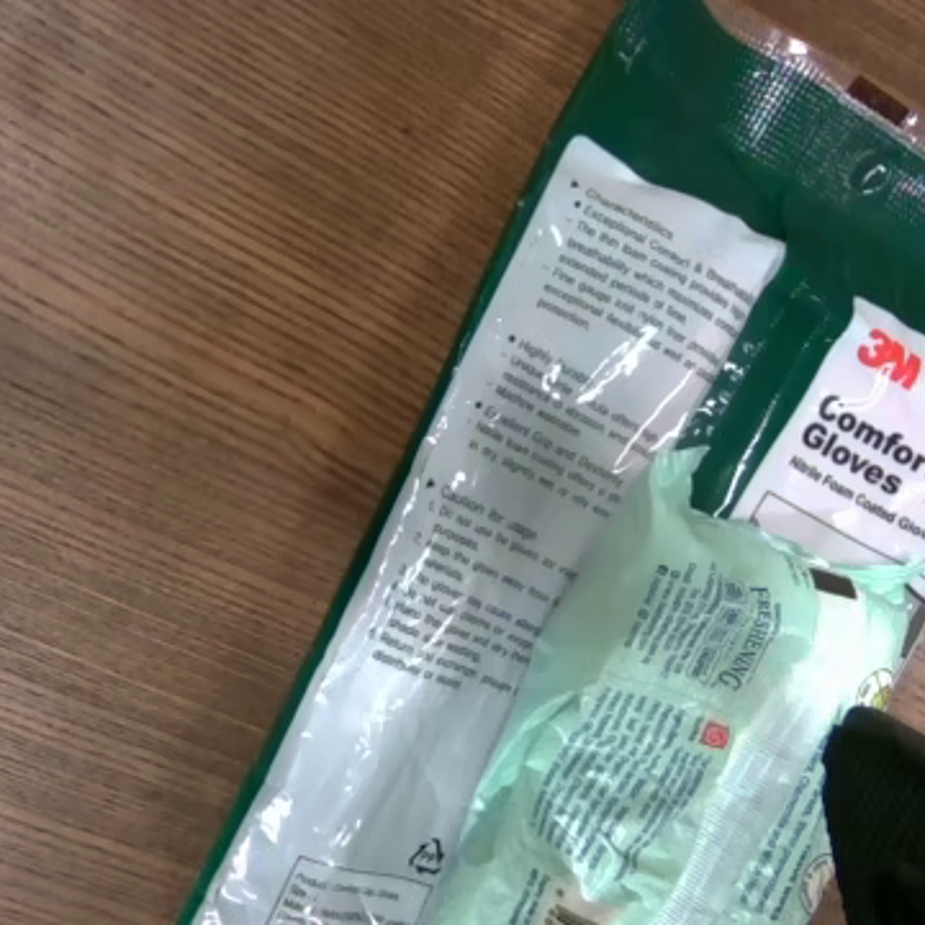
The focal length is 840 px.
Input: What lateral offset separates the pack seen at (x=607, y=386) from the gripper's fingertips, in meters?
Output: 0.045 meters right
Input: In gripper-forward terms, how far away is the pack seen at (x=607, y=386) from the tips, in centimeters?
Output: 9.9 centimeters
